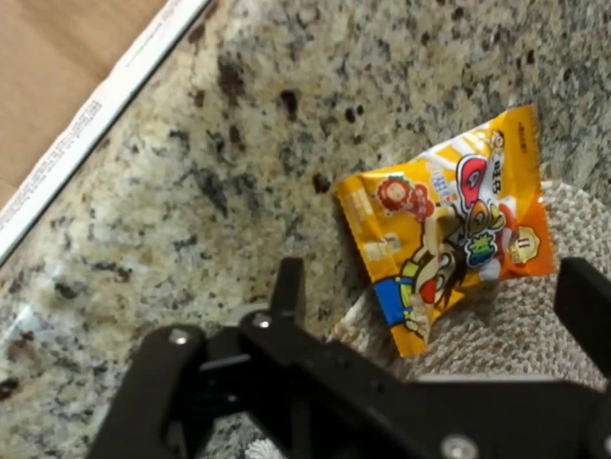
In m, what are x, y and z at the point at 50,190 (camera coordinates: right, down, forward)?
(-0.111, -0.017, 0.216)

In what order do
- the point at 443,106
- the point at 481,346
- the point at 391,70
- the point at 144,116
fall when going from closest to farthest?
the point at 144,116, the point at 391,70, the point at 443,106, the point at 481,346

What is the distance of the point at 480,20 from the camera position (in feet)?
0.699

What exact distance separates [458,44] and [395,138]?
0.178ft

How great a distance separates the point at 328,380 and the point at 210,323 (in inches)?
4.18

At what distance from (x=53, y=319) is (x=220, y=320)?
0.185ft

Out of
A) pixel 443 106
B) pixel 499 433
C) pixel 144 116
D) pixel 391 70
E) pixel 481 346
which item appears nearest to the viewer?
pixel 499 433

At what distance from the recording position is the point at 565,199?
288mm

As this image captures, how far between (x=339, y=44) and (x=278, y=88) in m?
0.031

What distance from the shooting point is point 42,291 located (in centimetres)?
15.2

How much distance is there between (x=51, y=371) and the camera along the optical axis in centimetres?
15.9

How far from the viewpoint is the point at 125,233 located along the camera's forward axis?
0.159 metres

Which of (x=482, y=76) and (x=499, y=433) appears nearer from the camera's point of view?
(x=499, y=433)

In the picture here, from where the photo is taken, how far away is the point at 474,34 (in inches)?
8.40

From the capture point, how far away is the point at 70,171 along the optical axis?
21.6cm

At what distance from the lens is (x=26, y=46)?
0.225 m

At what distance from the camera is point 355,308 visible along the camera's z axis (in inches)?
8.57

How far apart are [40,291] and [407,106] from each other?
15.5 cm

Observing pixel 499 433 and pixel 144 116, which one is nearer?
pixel 499 433

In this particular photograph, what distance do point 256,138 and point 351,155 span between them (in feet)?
0.146

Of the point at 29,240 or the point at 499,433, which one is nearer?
the point at 499,433

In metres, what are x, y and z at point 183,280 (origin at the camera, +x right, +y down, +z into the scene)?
(-0.044, 0.018, 0.173)

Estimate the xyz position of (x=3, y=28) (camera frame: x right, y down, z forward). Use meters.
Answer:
(-0.132, -0.089, 0.219)
